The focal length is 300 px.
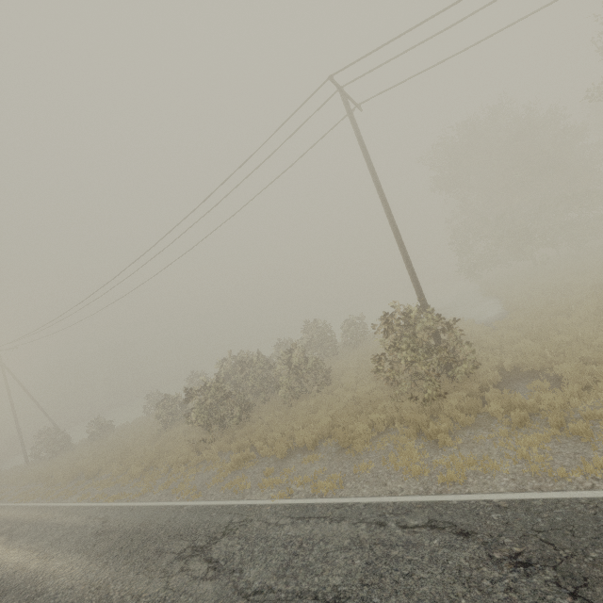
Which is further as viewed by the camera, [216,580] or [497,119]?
[497,119]

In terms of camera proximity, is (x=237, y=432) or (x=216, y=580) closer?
(x=216, y=580)

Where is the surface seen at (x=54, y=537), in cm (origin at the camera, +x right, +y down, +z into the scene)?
(-879, 839, 1072)

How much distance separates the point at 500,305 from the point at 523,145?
1356cm

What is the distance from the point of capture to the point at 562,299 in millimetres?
15406

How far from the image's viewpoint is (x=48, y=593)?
7.57 meters

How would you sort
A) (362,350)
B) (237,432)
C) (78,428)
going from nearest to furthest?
(237,432)
(362,350)
(78,428)

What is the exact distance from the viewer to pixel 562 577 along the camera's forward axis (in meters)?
3.85

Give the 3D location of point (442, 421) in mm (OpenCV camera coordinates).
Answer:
(4019, 3427, 8602)

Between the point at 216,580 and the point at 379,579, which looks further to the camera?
the point at 216,580

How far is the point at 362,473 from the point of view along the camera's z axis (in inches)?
316

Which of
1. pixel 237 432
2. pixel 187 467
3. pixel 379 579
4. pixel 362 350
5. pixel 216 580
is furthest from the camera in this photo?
pixel 362 350

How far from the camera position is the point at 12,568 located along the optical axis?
31.3 ft

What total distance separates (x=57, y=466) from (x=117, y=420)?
74.0ft

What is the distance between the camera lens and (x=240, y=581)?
567cm

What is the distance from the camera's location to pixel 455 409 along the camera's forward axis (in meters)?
9.02

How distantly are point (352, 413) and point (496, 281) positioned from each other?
87.4ft

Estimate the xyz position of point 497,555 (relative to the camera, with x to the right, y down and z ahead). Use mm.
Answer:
(2884, 3727, 4426)

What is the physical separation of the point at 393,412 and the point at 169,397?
57.2 ft

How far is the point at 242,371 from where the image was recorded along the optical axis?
18.1 m

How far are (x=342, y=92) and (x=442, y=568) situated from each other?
13866mm

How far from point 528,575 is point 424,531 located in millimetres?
1597

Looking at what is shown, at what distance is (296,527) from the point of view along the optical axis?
21.8 feet
